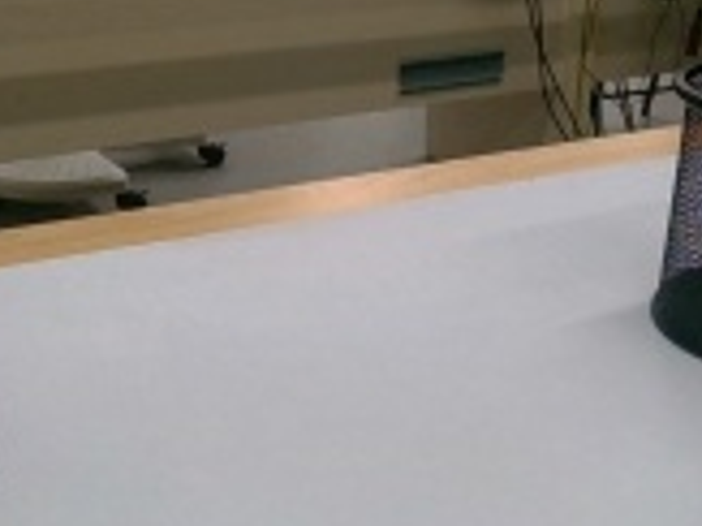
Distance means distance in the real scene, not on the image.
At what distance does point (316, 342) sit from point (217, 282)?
2.80 inches

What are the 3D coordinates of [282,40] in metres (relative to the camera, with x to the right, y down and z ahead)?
(-0.115, -0.367, 1.530)

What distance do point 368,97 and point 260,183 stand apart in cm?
63.4

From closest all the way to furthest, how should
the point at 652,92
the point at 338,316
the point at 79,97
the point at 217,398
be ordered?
the point at 217,398
the point at 338,316
the point at 79,97
the point at 652,92

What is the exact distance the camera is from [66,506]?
28.2cm

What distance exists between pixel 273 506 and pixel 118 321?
135 millimetres

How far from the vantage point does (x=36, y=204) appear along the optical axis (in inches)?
80.31

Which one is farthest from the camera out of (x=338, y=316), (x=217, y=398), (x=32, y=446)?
(x=338, y=316)

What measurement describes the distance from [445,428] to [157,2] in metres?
1.244

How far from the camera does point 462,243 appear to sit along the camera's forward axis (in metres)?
0.453

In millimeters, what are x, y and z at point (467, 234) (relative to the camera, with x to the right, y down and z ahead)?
(57, -14, 464)

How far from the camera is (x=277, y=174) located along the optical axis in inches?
88.41

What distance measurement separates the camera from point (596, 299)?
1.318 ft

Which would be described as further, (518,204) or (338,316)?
(518,204)

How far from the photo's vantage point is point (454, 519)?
0.914ft

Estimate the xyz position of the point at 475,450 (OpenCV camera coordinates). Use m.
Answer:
(0.040, 0.061, 0.308)

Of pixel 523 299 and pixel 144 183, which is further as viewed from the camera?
pixel 144 183

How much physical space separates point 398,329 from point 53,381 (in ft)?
0.442

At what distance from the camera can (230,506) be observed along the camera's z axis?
28.3cm

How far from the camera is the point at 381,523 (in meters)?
0.277

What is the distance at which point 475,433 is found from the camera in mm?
318

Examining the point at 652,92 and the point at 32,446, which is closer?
the point at 32,446

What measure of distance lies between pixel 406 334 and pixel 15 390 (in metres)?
0.151
